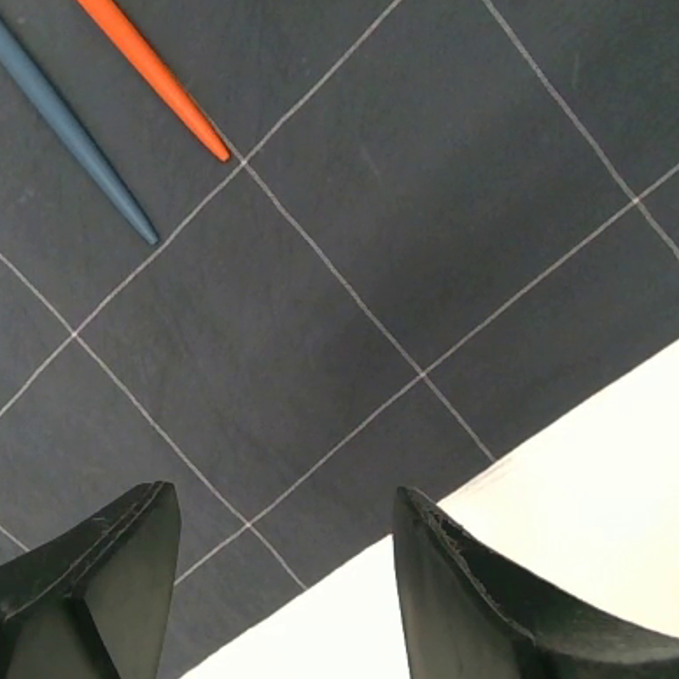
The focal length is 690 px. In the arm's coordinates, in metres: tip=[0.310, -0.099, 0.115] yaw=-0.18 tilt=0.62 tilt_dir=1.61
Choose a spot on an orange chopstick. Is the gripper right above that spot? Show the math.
Orange chopstick: at (177, 98)
Where the gripper would land: (338, 386)
Gap right in the image ~ -0.054 m
Gap up in the image ~ 0.096 m
Image right, in the arm's axes = (cos(yaw), sin(yaw)) = (cos(-0.18), sin(-0.18)) = (0.984, -0.179)
Image up, in the arm's axes = (-sin(yaw), cos(yaw)) = (0.179, 0.984)
Move = gap right * image right + gap up * image up = -0.054 * (0.984, -0.179) + 0.096 * (0.179, 0.984) = (-0.036, 0.104) m
Goal = tip + move = (0.310, -0.099) + (-0.036, 0.104) = (0.274, 0.005) m
Distance to move = sqrt((-0.036)**2 + 0.104**2) = 0.110 m
Lined up (within 0.02 m)? 0.110 >= 0.02, so no
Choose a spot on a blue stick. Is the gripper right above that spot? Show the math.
Blue stick: at (13, 56)
Where the gripper would land: (338, 386)
Gap right in the image ~ -0.109 m
Gap up in the image ~ 0.110 m
Image right, in the arm's axes = (cos(yaw), sin(yaw)) = (cos(-0.18), sin(-0.18)) = (0.984, -0.179)
Image up, in the arm's axes = (-sin(yaw), cos(yaw)) = (0.179, 0.984)
Move = gap right * image right + gap up * image up = -0.109 * (0.984, -0.179) + 0.110 * (0.179, 0.984) = (-0.088, 0.128) m
Goal = tip + move = (0.310, -0.099) + (-0.088, 0.128) = (0.222, 0.029) m
Distance to move = sqrt((-0.088)**2 + 0.128**2) = 0.155 m
Lined up (within 0.02 m)? 0.155 >= 0.02, so no
